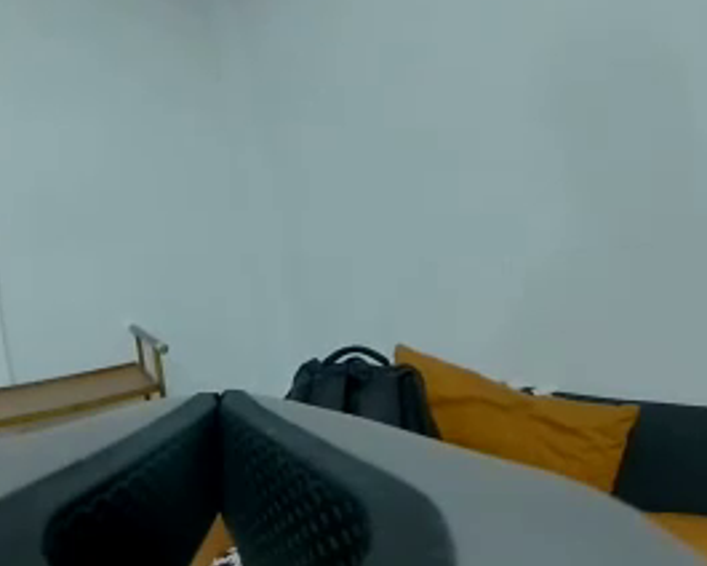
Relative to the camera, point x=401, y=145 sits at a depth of 0.968 metres.
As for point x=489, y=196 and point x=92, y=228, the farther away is point x=92, y=228.
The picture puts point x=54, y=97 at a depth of 0.924 metres.
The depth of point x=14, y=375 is 0.926 metres.
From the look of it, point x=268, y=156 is 1.287 metres from the camera.
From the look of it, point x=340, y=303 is 1.226 metres from the camera.
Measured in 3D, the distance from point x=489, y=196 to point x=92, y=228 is 1.109 metres.
